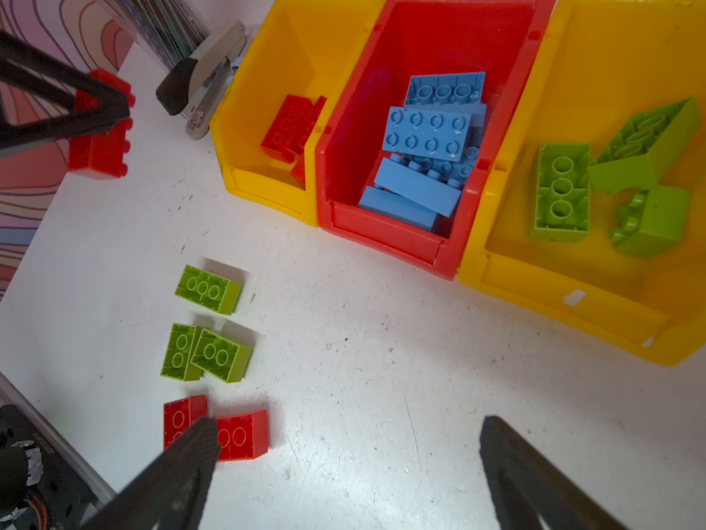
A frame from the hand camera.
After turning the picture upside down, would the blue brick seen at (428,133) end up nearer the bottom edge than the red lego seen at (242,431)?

yes

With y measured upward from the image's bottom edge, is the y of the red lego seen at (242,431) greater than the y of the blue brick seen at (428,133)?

no

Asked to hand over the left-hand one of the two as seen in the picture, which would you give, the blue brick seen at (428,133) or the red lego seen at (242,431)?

the red lego

